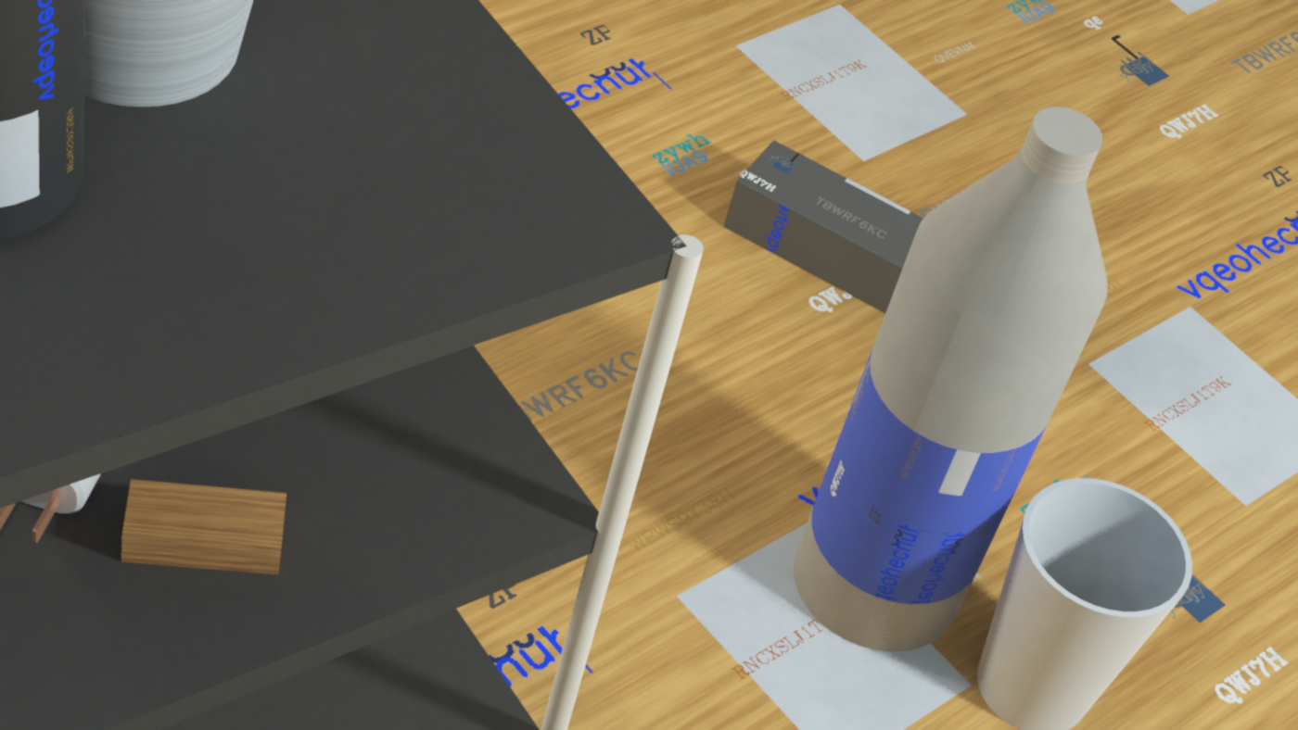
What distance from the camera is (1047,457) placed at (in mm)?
1250

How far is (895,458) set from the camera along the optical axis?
3.431 feet

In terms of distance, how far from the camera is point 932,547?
107.7cm

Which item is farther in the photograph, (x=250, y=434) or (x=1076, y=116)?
(x=1076, y=116)

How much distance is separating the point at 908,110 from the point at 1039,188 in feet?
1.617

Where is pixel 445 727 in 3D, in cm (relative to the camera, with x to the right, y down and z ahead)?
(-7.9, 14.1, 88.2)

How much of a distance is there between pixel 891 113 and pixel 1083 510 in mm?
409

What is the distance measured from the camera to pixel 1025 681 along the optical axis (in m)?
1.091

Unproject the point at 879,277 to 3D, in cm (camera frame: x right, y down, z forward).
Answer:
(13.1, -5.0, 128.9)

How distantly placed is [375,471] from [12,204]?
0.650 ft

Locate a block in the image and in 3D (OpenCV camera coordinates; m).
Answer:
[203,527], at (-0.145, 0.053, 0.737)

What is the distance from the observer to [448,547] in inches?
30.22

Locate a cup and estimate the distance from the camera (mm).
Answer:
(1062,633), 1051 mm

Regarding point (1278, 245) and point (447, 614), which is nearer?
point (447, 614)

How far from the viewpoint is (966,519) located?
1.064 meters

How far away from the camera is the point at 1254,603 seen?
3.955ft

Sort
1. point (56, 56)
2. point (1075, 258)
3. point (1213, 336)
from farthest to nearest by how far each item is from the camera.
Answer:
point (1213, 336) → point (1075, 258) → point (56, 56)

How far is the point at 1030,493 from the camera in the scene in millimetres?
1230

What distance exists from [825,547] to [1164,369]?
0.304 m
